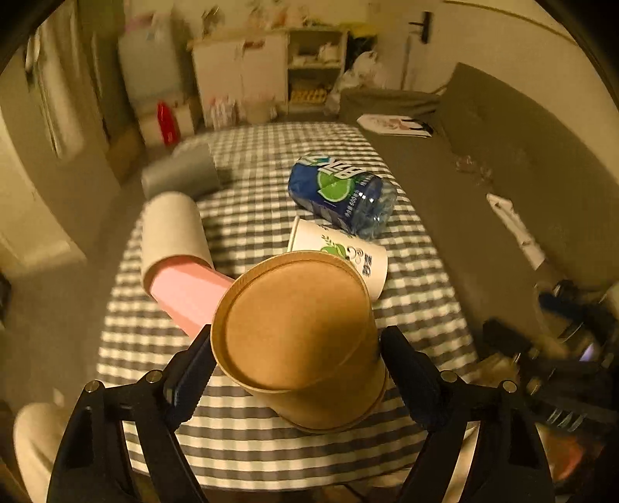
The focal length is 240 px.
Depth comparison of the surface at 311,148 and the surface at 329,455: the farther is the surface at 311,148.
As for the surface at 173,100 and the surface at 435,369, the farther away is the surface at 173,100.
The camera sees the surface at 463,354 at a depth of 18.2 cm.
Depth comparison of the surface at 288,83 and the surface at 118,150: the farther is the surface at 288,83.
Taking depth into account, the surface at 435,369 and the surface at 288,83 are 219.7 cm apart.
